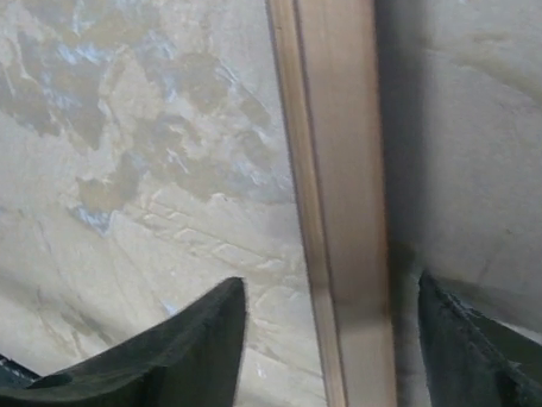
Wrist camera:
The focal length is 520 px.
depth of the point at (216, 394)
10.8 centimetres
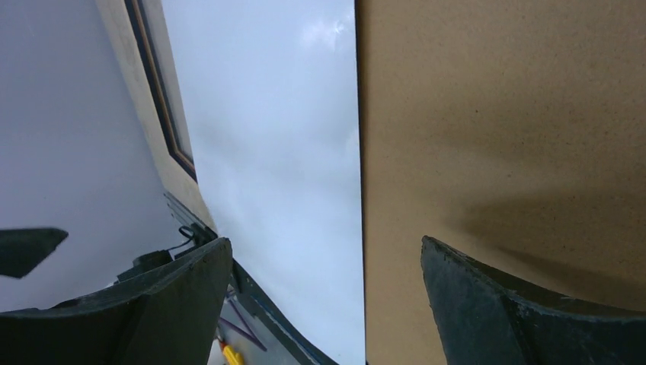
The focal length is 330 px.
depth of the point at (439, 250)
12.2 centimetres
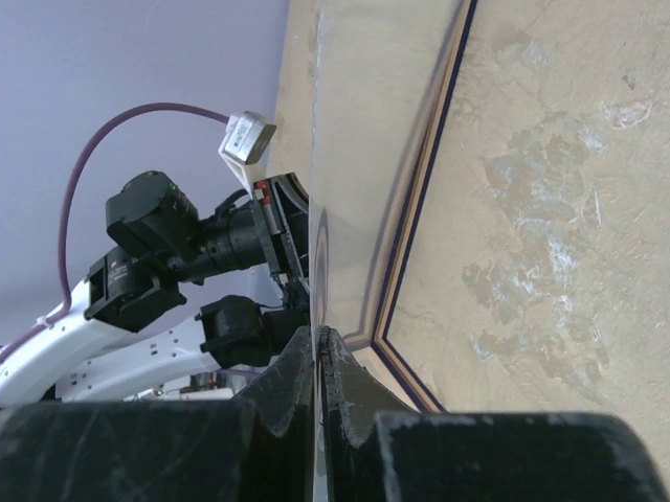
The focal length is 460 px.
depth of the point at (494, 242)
33.2 centimetres
